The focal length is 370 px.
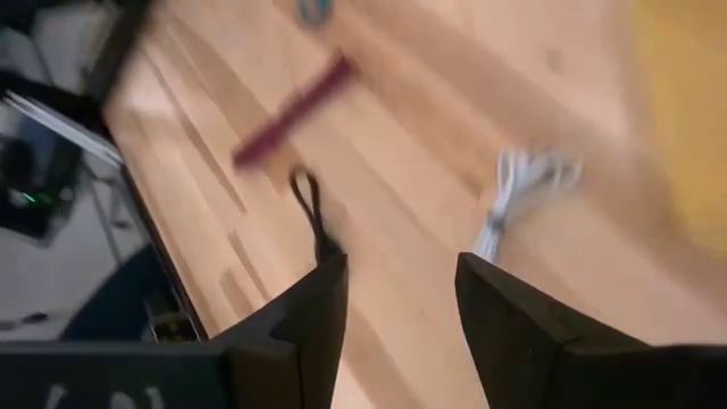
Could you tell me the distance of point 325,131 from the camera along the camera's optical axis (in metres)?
0.344

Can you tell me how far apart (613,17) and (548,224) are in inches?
5.30

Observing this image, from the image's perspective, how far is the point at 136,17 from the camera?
0.547m

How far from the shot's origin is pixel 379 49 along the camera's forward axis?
319 millimetres

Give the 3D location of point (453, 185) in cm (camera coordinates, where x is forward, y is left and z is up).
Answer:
(27.3, -6.3, 1.7)

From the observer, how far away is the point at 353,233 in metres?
0.316

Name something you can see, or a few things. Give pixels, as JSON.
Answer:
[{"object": "white cable", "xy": [517, 198]}]

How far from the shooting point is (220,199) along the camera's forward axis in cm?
41.8

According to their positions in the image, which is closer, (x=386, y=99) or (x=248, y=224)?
(x=386, y=99)

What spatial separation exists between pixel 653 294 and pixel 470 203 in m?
0.117

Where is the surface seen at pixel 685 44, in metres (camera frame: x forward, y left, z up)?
(0.207, -0.179, 0.093)

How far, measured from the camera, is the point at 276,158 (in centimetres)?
37.5

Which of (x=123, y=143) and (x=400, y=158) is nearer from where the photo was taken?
(x=400, y=158)

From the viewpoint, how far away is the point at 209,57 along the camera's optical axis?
457mm

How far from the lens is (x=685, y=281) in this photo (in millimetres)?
197

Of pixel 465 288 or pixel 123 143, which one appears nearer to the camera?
pixel 465 288

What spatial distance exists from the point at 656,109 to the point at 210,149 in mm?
422

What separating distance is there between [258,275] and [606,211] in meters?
0.306
